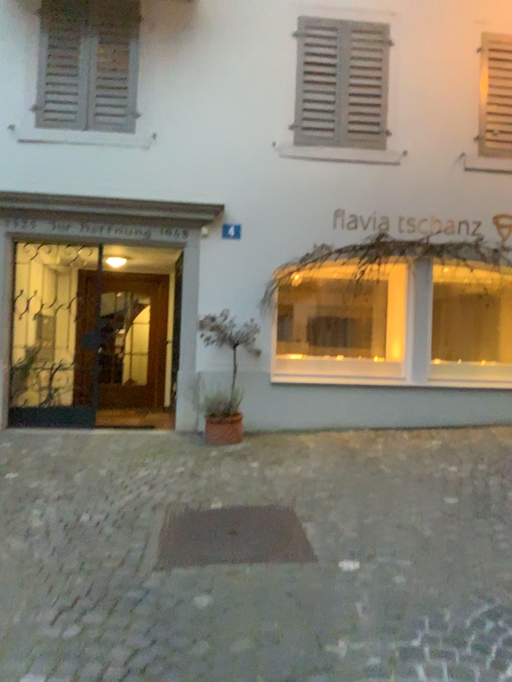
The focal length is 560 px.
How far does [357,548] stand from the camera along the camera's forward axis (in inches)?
123

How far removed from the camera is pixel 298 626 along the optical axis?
7.74 feet

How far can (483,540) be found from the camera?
10.7ft

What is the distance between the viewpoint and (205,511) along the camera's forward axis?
12.3 feet

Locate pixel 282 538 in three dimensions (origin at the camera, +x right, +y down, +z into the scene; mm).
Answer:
(163, 1200, 3299)

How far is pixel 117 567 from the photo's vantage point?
292 cm

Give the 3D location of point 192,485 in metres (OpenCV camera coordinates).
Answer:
(-0.48, 1.16, 4.32)

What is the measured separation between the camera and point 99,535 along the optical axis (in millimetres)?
3342

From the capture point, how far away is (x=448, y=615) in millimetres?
2439

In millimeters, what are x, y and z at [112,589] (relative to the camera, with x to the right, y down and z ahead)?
(-684, 1223, 2695)

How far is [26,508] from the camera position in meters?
3.78

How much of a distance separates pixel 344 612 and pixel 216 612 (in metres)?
0.56

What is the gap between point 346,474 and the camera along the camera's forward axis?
4.55 m

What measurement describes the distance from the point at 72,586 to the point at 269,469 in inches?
87.9
